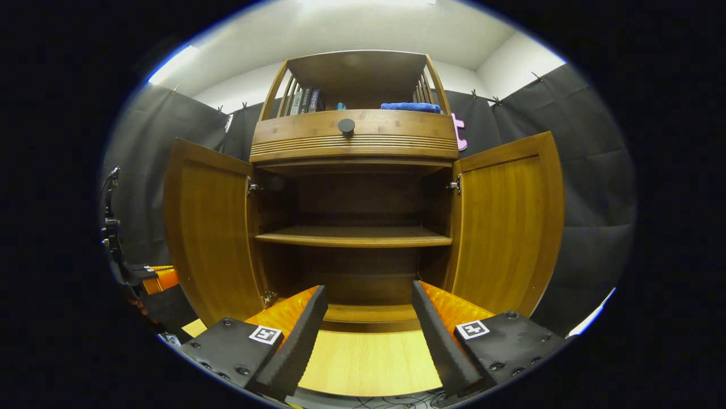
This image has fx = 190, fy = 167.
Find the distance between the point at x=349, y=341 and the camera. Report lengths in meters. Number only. 0.454
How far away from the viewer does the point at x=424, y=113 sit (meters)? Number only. 0.423
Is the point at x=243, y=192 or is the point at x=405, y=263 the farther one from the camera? point at x=405, y=263
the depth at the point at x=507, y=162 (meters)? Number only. 0.246
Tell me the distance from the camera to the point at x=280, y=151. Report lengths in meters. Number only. 0.416
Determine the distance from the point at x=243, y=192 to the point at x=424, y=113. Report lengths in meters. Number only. 0.554
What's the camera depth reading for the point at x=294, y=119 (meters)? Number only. 0.420
